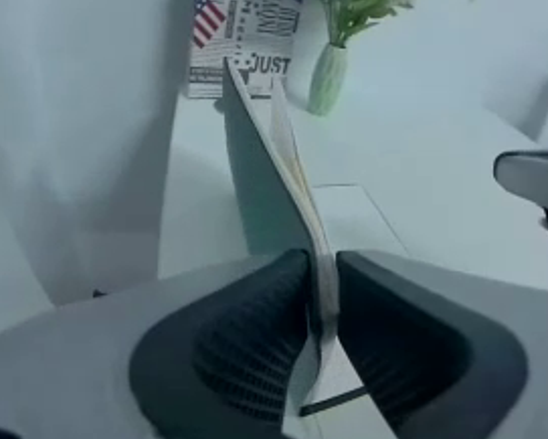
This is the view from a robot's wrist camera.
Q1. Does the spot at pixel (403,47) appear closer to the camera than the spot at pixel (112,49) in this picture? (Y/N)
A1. N.

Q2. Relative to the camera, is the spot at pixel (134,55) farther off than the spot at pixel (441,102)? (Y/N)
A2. N.

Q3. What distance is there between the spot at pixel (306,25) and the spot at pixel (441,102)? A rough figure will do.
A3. ~44 cm.

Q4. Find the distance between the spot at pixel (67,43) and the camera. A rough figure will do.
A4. ~41 cm.

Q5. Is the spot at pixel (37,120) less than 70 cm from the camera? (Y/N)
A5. Y.

